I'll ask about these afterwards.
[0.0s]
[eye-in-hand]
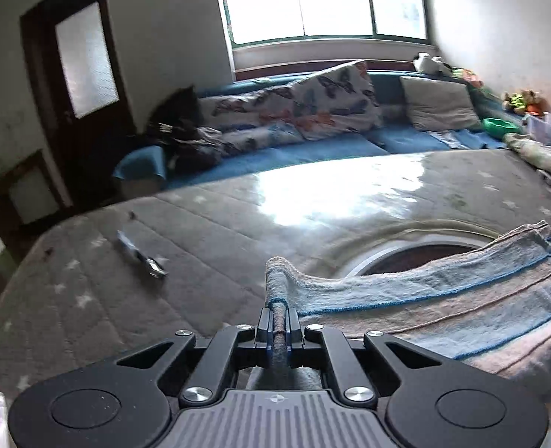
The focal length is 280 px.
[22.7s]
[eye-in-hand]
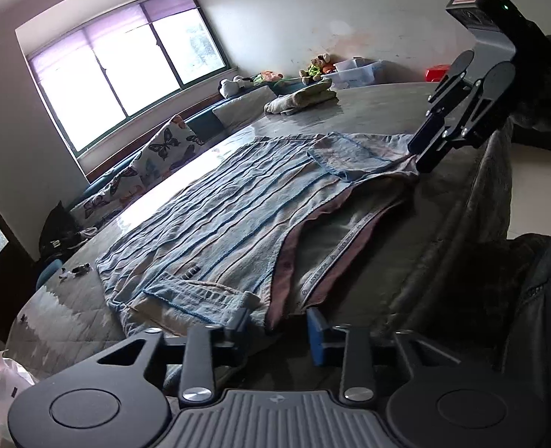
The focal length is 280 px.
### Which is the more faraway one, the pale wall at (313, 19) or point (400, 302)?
The pale wall at (313, 19).

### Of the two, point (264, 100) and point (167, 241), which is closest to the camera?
Point (167, 241).

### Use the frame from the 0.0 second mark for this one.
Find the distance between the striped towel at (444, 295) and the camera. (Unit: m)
0.18 m.

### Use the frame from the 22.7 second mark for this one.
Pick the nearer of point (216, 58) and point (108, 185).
Point (108, 185).

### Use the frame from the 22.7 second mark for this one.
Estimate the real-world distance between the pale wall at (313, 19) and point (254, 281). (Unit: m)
2.49 m.

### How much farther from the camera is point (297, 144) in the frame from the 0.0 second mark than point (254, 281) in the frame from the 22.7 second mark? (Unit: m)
1.30 m.

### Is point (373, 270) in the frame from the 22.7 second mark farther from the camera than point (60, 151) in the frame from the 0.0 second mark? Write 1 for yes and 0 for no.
0

